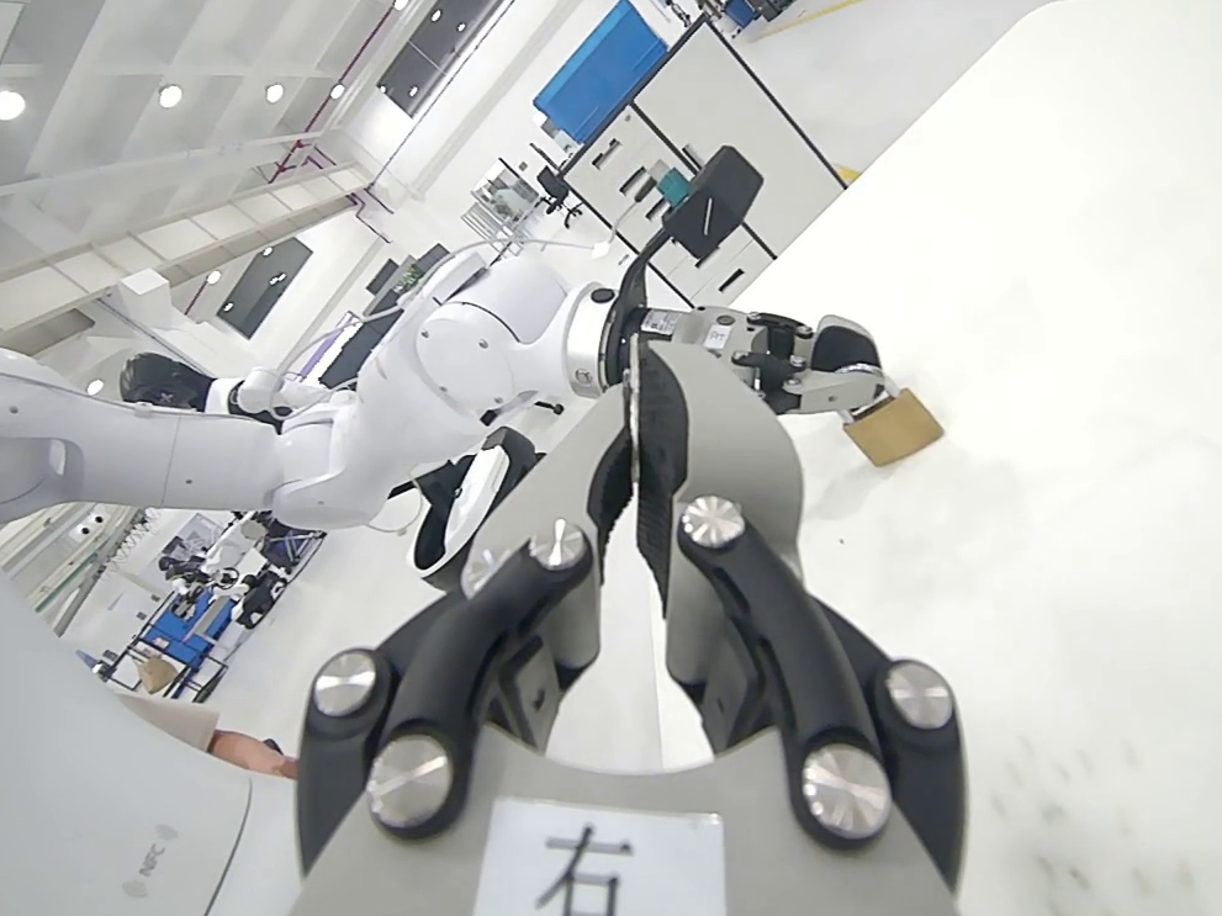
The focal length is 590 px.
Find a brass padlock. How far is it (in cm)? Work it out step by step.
Pixel: (894, 428)
Edge pixels: (864, 452), (920, 402)
Apparent size = sqrt((920 - 864)^2 + (452 - 402)^2) = 75 px
Actual size: about 4.3 cm
Distance from the camera = focal length * actual size / apparent size = 590 * 4.3 / 75 = 33.8 cm
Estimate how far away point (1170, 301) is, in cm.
27.0
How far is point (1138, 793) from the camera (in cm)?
17.3
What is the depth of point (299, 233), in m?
5.891
